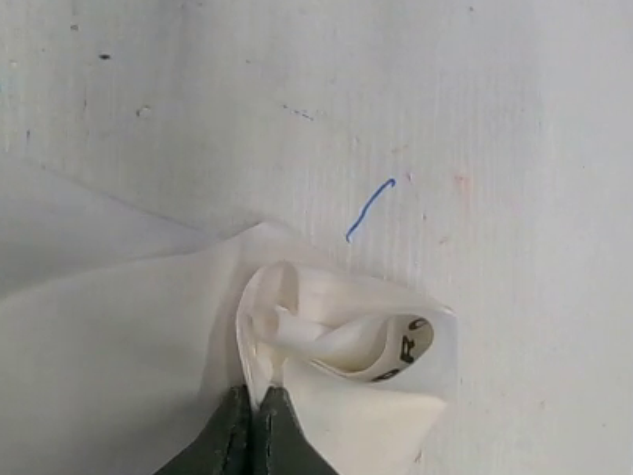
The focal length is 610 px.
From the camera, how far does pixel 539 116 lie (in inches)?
8.31

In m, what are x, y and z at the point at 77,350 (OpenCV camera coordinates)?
(-0.050, 0.024, 0.125)

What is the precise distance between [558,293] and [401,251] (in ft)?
0.24

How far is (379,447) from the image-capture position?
168 mm

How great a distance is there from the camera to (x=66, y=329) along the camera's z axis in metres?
0.12

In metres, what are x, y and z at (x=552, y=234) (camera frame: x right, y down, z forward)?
(0.081, -0.001, 0.213)

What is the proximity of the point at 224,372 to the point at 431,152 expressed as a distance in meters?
0.09

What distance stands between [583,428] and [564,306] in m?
0.05

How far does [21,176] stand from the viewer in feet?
0.40

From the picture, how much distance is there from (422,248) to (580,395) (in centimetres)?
9.3

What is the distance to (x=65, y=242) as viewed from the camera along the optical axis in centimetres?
12.6

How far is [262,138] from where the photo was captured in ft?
0.51

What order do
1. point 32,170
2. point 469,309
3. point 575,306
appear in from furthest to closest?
1. point 575,306
2. point 469,309
3. point 32,170

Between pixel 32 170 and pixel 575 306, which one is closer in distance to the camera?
pixel 32 170

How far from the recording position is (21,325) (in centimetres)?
12.0

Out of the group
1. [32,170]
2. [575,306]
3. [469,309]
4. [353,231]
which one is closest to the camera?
[32,170]

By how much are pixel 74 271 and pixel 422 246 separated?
0.10 metres

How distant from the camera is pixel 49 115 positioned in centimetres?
12.7

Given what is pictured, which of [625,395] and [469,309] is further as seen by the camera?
[625,395]

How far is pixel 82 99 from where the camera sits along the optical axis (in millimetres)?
131

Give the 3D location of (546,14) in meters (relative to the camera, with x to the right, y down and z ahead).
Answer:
(0.077, -0.074, 0.214)

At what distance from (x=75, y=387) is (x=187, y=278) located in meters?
0.03

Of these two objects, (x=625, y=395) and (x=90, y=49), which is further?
(x=625, y=395)
